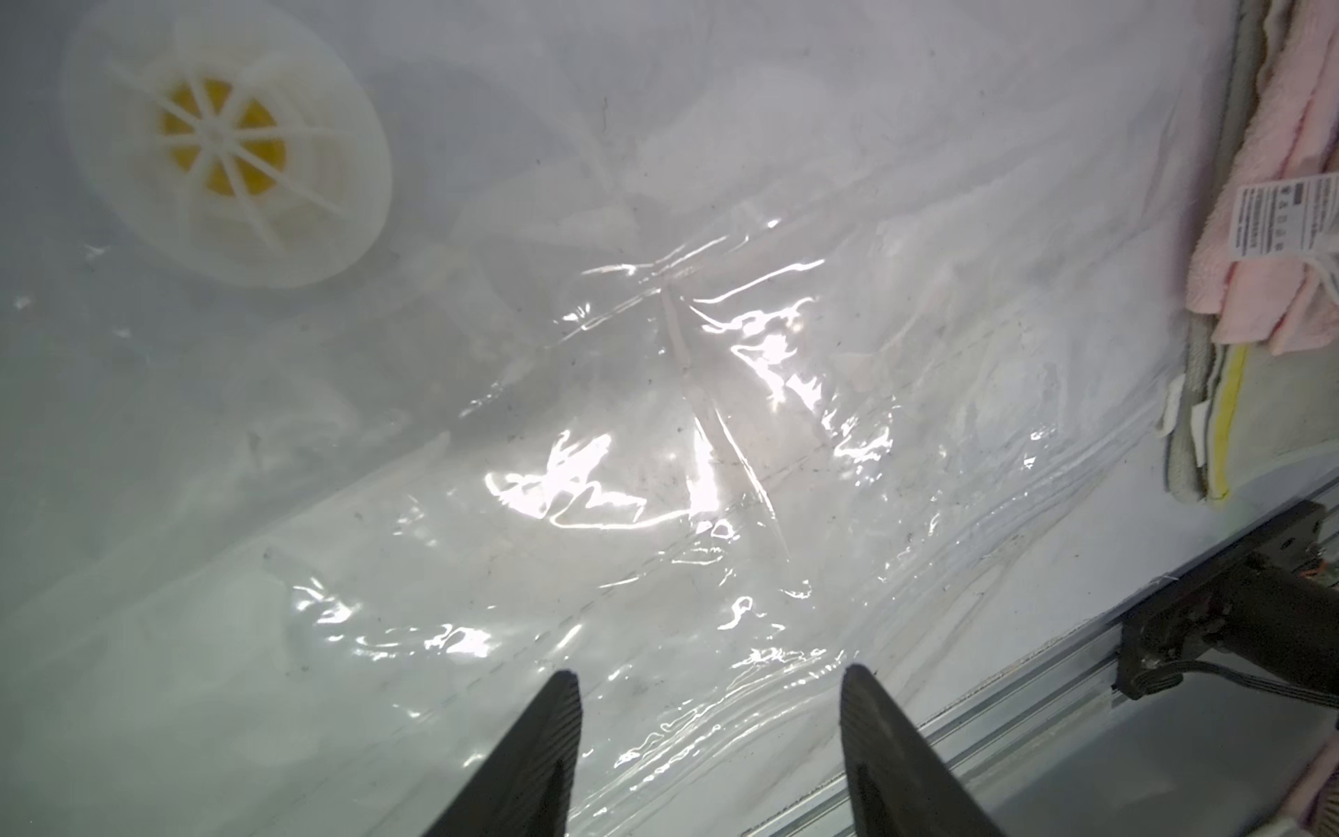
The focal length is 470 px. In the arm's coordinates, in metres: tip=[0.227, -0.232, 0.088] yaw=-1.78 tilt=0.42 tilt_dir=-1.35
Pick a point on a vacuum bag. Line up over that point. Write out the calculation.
Vacuum bag: pixel (616, 464)
Spot straight below the gripper: (608, 519)
Offset right in the image ~ 0.004 m
Offset up in the image ~ 0.018 m
Image right, in the arm's axes = (cos(yaw), sin(yaw)) = (cos(-1.78), sin(-1.78)) = (-0.208, -0.978)
Image up, in the arm's axes = (-sin(yaw), cos(yaw)) = (0.978, -0.208)
Move = offset right * image right + offset up * image up = 0.004 * (-0.208, -0.978) + 0.018 * (0.978, -0.208) = (0.017, -0.008) m
Target = tip + move = (0.227, -0.232) + (0.017, -0.008) = (0.244, -0.240) m
Distance to move = sqrt(0.017**2 + (-0.008)**2) = 0.019 m
Lined up before the move (within 0.02 m)? 0.019 < 0.02, so yes
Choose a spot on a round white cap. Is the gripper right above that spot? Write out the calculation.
Round white cap: pixel (224, 145)
Spot straight below the gripper: (608, 519)
Offset right in the image ~ -0.077 m
Offset up in the image ~ 0.100 m
Image right, in the arm's axes = (cos(yaw), sin(yaw)) = (cos(-1.78), sin(-1.78)) = (-0.208, -0.978)
Image up, in the arm's axes = (-sin(yaw), cos(yaw)) = (0.978, -0.208)
Move = offset right * image right + offset up * image up = -0.077 * (-0.208, -0.978) + 0.100 * (0.978, -0.208) = (0.114, 0.055) m
Target = tip + move = (0.227, -0.232) + (0.114, 0.055) = (0.341, -0.177) m
Distance to move = sqrt(0.114**2 + 0.055**2) = 0.127 m
Lined up (within 0.02 m)? 0.127 >= 0.02, so no
